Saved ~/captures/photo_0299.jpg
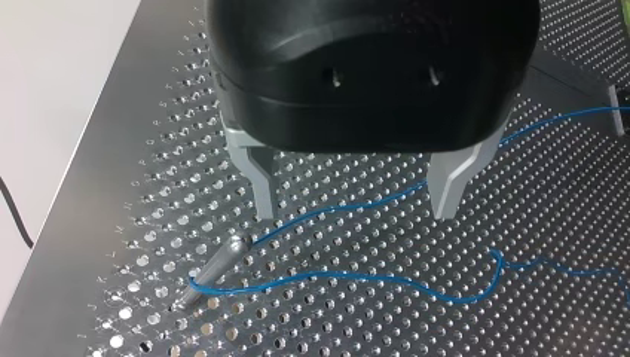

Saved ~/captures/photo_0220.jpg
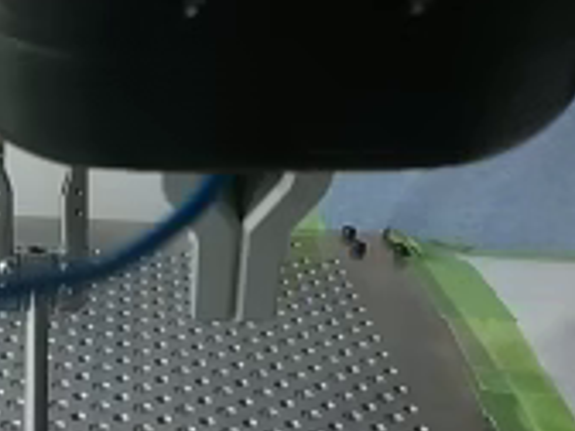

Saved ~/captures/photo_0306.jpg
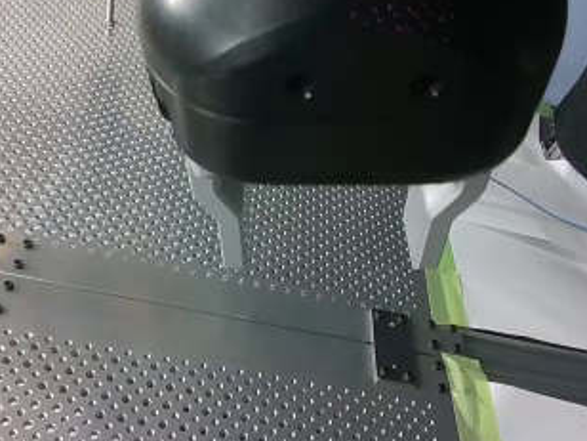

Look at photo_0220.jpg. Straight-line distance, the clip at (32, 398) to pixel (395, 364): 261 mm.
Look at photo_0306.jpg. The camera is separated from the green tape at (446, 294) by 788 mm.
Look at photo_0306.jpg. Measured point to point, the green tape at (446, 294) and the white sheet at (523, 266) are 173 mm apart.
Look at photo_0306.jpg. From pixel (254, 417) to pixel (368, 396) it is 136 mm.
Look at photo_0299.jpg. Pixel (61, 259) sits 326 mm from the camera.
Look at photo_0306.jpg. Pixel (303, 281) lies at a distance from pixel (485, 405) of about 259 mm.
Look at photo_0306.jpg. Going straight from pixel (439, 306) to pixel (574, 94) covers 673 mm.
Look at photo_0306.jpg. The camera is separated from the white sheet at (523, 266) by 885 mm.
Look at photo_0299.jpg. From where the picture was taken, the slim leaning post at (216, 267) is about 255 mm away.
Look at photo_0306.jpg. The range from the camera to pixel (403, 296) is 764 mm.
